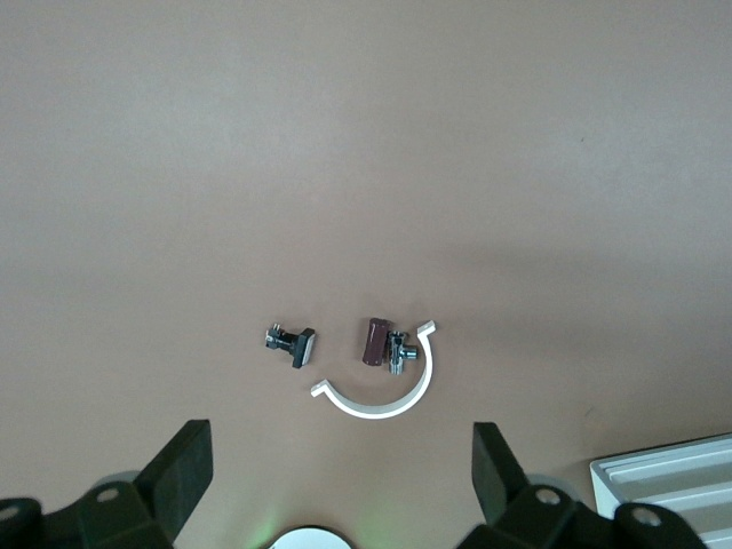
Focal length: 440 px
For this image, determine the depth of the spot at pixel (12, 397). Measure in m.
0.663
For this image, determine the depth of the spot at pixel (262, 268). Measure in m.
0.610
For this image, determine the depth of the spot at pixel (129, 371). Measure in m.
0.649
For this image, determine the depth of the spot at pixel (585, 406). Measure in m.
0.643
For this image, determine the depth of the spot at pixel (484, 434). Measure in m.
0.141
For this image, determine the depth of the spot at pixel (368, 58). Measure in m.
0.549
